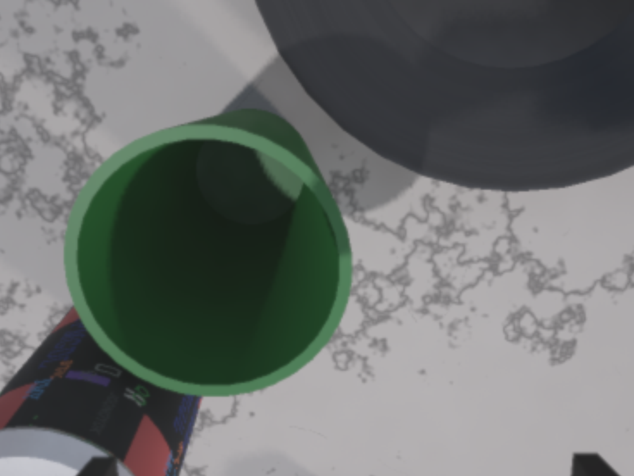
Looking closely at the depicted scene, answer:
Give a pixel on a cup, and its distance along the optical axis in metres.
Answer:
(211, 256), 0.230 metres

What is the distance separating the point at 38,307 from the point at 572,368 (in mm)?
223

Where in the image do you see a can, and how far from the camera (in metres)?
(55,442), 0.145 metres

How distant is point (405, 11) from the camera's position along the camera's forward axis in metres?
0.239

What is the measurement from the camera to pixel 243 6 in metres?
0.242

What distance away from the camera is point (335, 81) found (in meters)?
0.231

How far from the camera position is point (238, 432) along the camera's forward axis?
29.6 centimetres

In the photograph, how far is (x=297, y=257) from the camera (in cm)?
21.4

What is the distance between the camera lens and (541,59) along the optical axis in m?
0.244

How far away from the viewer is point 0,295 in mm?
276

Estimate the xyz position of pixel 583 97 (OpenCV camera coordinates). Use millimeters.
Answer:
(95, -50, 242)

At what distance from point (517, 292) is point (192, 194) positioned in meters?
0.135

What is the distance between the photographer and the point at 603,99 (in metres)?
0.240

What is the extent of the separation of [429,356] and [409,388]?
1.7 cm

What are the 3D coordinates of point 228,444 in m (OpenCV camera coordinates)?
(-0.039, 0.090, 0.298)
